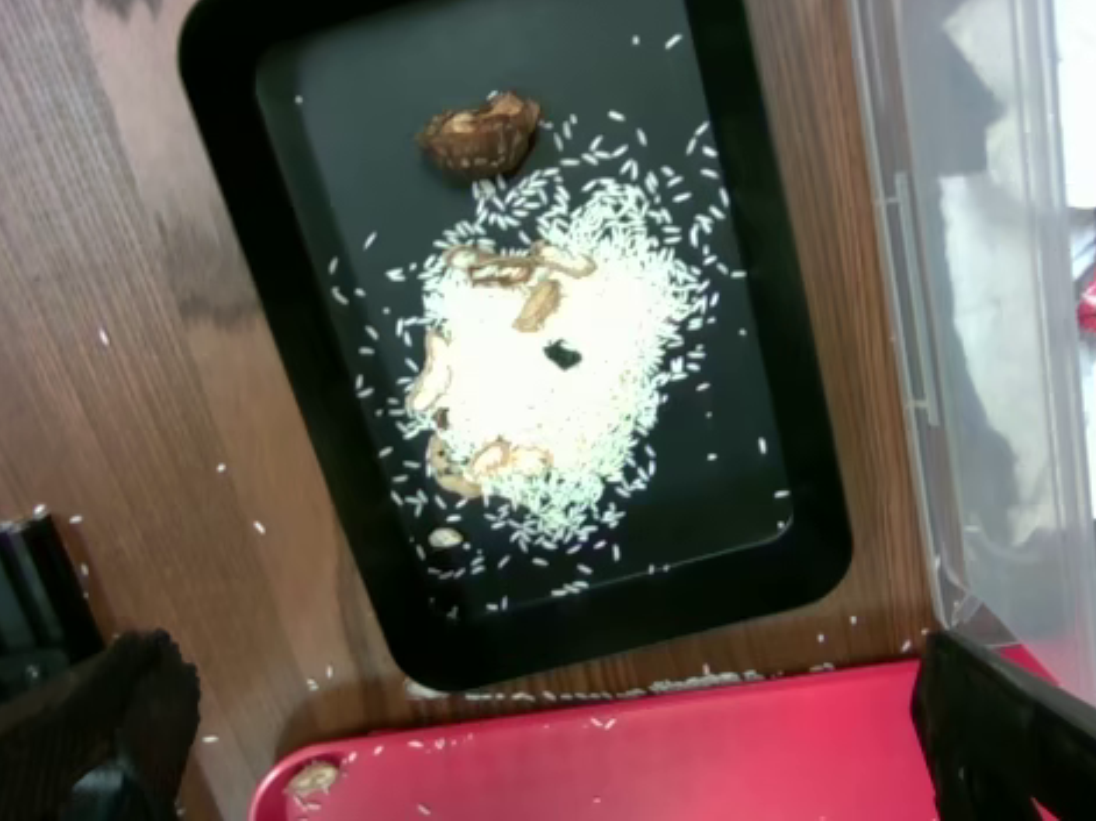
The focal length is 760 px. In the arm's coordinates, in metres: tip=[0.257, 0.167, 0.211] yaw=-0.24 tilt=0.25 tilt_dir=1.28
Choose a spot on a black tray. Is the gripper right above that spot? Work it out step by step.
Black tray: at (317, 77)
Where the gripper would land: (546, 374)
Gap right in the image ≈ -0.087 m
Gap up in the image ≈ 0.113 m
Image right, in the arm's axes = (cos(yaw), sin(yaw)) = (cos(-0.24), sin(-0.24)) = (0.971, -0.238)
Image up, in the arm's axes = (-sin(yaw), cos(yaw)) = (0.238, 0.971)
Move = gap right · image right + gap up · image up = -0.087 · (0.971, -0.238) + 0.113 · (0.238, 0.971) = (-0.058, 0.130) m
Target = tip + move = (0.257, 0.167) + (-0.058, 0.130) = (0.199, 0.297) m
Distance to move = √((-0.058)² + 0.130²) = 0.142 m
Lined up (within 0.02 m)? 0.142 ≥ 0.02, so no
